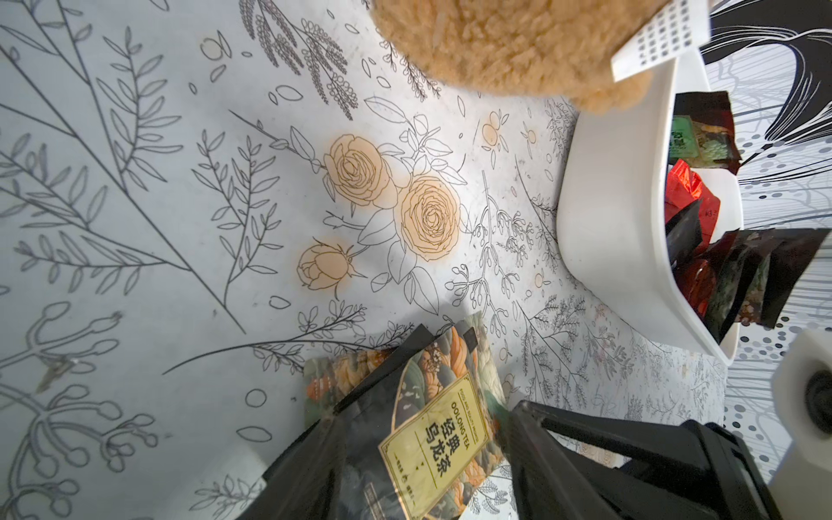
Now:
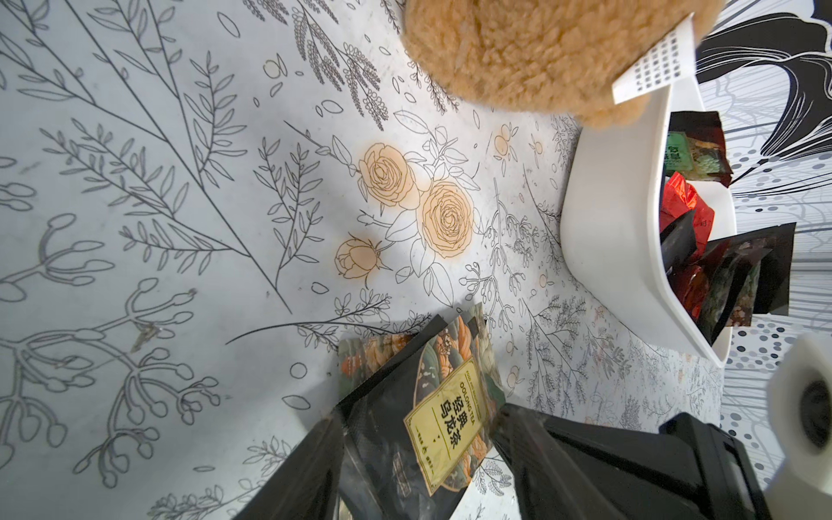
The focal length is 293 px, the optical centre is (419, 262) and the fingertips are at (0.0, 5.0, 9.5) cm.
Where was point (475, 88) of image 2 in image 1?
[457, 69]
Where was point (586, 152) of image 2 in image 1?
[584, 139]
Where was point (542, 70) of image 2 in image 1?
[530, 45]
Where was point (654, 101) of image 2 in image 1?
[658, 79]
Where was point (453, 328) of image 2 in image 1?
[444, 341]
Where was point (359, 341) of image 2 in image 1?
[328, 360]
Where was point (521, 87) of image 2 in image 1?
[508, 66]
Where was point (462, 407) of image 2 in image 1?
[453, 430]
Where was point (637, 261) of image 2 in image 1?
[640, 255]
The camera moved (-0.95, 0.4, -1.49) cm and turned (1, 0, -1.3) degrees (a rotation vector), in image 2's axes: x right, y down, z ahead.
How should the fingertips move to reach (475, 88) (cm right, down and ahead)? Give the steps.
Same point in image 1: (457, 69)
Lens distortion: small
With the camera's turn undone = (457, 69) rotated by (-1, 0, 1.3) degrees = (461, 77)
Disparity in x = 461 − 475 = -14 px
Pixels from centre = 461 − 419 = 42 px
Depth = (focal length × move right − pixels from centre × move ahead) / disparity = (293 × (-0.95) − 42 × (-1.49)) / (-14) = (-278.35 − (-62.58)) / (-14) = -215.77 / (-14) = 15.4 cm
Right of the camera ≈ 2.9 cm
Down from the camera ≈ -8.6 cm
From the fingertips = (right, down, depth) − fingertips = (2.9, -8.6, 15.4) − (0.0, 5.0, 9.5) = (2.9, -13.6, 5.9) cm
Between the fingers? no
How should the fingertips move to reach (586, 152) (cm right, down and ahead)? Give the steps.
Same point in image 1: (584, 139)
Lens distortion: small
With the camera's turn undone = (584, 139) rotated by (-1, 0, 1.3) degrees = (586, 149)
Disparity in y = 149 − 152 = -3 px, too small to triangulate
Estimated depth ≈ 21.7 cm
Right of the camera ≈ 12.4 cm
Down from the camera ≈ -7.6 cm
From the fingertips = (right, down, depth) − fingertips = (12.4, -7.6, 21.7) − (0.0, 5.0, 9.5) = (12.4, -12.6, 12.2) cm
Between the fingers? no
